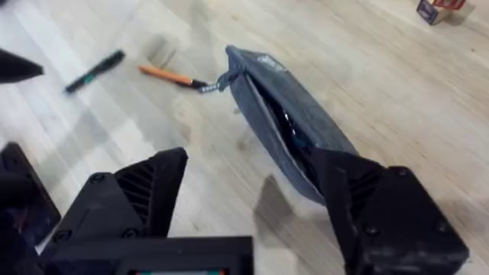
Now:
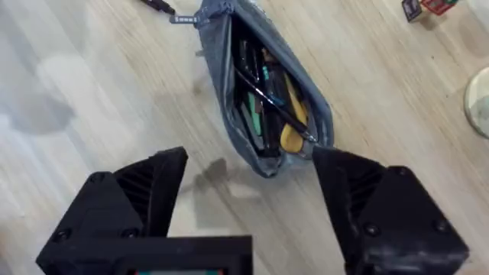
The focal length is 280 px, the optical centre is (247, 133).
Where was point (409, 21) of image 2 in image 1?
[431, 24]
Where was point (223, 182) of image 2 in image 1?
[282, 227]
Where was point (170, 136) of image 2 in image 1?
[226, 192]
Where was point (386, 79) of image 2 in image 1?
[425, 87]
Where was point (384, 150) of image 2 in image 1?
[449, 162]
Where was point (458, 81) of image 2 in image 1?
out of view
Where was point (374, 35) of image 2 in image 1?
[397, 49]
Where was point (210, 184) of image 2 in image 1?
[271, 231]
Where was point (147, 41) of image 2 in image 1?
[194, 116]
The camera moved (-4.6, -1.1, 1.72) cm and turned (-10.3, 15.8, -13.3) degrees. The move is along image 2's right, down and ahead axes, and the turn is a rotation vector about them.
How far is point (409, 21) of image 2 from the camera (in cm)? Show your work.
In image 1: (431, 24)
Lens distortion: small
With the camera's turn undone = (431, 24) rotated by (10.3, -15.8, 13.3) degrees = (367, 17)
Shift in x = 367 − 409 = -42 px
Pixels from centre = 367 − 247 = 120 px
Depth = (focal length × move right − pixels from centre × move ahead) / shift = (280 × (-4.6) − 120 × 1.72) / (-42) = (-1288 − 206.4) / (-42) = -1494.4 / (-42) = 35.6 cm
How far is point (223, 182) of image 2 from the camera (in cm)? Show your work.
In image 1: (282, 227)
Lens distortion: small
With the camera's turn undone = (282, 227) rotated by (10.3, -15.8, 13.3) degrees = (189, 171)
Shift in x = 189 − 223 = -34 px
Pixels from centre = 189 − 247 = -58 px
Depth = (focal length × move right − pixels from centre × move ahead) / shift = (280 × (-4.6) − (-58) × 1.72) / (-34) = (-1288 − (-99.76)) / (-34) = -1188.24 / (-34) = 34.9 cm
